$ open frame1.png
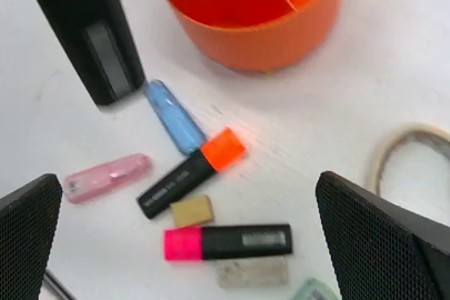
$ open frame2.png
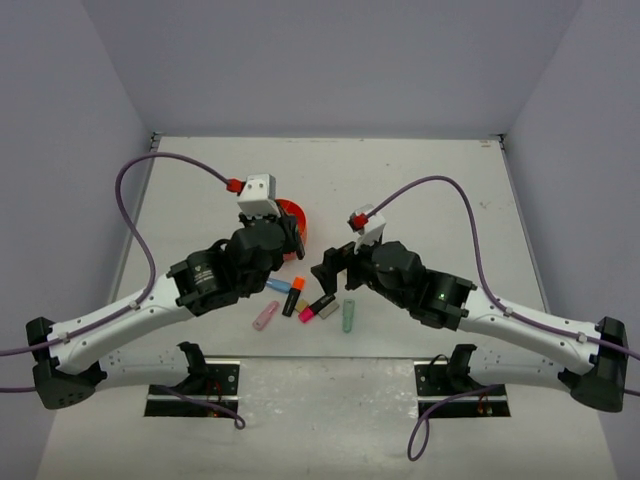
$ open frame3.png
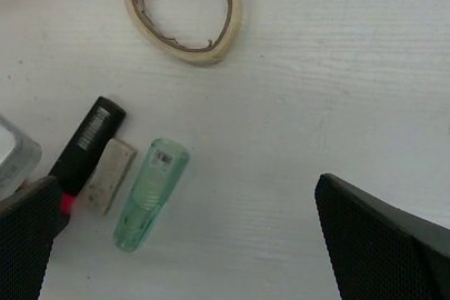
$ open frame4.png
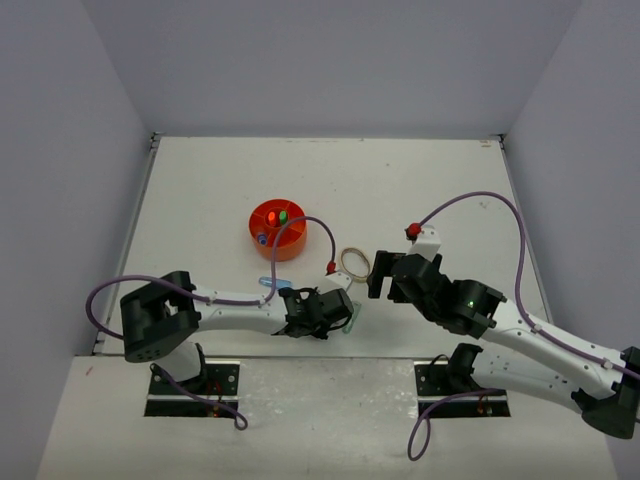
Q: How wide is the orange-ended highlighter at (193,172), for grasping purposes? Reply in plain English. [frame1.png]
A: The real-world width of the orange-ended highlighter at (193,172) is close to 26 mm.
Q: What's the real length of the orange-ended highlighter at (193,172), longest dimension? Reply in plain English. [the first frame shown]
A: The longest visible dimension of the orange-ended highlighter at (193,172) is 105 mm.
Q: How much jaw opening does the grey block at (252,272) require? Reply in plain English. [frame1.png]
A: The breadth of the grey block at (252,272) is about 22 mm.
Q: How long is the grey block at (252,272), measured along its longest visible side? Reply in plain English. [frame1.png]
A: The maximum extent of the grey block at (252,272) is roughly 55 mm.
